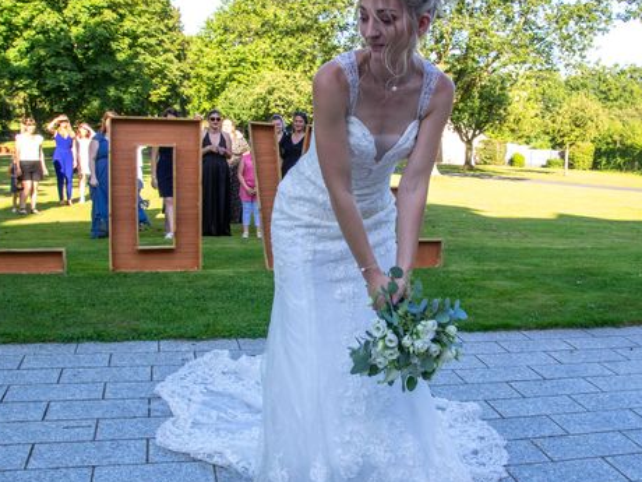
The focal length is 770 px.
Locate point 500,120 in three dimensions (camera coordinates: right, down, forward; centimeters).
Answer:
(1228, -822, 5219)

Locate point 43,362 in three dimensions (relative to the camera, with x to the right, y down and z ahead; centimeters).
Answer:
(-232, 102, 662)

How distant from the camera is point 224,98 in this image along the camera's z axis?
55.5 metres

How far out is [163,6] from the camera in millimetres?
63254

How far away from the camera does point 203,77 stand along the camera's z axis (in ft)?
209

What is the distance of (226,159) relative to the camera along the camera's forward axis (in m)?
15.7

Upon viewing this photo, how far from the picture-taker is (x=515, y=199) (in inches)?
1179

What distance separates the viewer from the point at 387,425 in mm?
3835

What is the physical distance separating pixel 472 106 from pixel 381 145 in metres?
47.0

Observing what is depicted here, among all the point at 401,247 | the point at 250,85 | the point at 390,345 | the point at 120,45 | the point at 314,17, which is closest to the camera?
the point at 390,345

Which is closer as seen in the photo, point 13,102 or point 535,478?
point 535,478

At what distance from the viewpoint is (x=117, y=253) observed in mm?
9597

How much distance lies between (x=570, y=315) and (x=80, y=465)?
19.7 ft

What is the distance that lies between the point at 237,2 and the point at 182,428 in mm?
66811

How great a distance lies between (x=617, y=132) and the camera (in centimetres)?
6639

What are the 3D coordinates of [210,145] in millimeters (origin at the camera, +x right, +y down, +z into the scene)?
(-2143, -1841, 15079)

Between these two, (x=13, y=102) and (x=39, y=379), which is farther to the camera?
(x=13, y=102)

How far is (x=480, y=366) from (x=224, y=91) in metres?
56.6

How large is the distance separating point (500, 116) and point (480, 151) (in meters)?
25.3

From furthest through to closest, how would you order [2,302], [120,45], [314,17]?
[120,45], [314,17], [2,302]

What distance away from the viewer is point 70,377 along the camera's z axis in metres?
6.23

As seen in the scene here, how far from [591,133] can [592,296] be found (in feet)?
180

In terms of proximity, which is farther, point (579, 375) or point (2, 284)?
point (2, 284)
